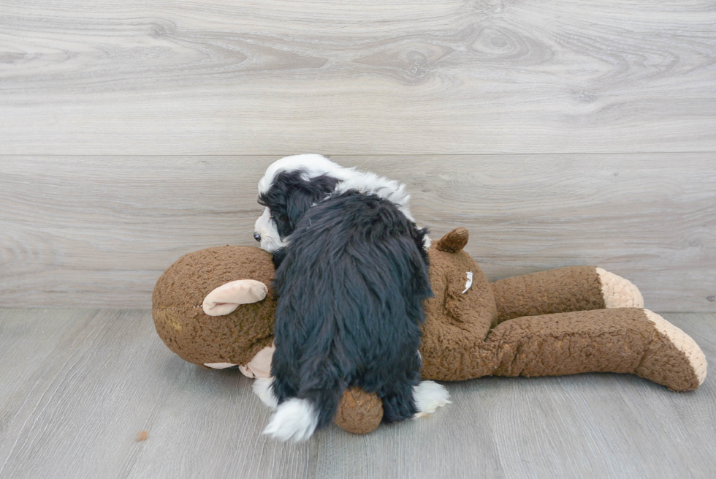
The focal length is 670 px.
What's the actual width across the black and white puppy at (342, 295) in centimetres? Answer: roughly 16.1 cm
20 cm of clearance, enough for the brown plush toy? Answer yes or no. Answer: yes
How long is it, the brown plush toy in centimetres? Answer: 64.5 cm end to end.
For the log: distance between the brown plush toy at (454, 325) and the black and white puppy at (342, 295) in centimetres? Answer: Close to 17.7 cm.
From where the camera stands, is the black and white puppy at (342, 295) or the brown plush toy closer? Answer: Looks like the black and white puppy.
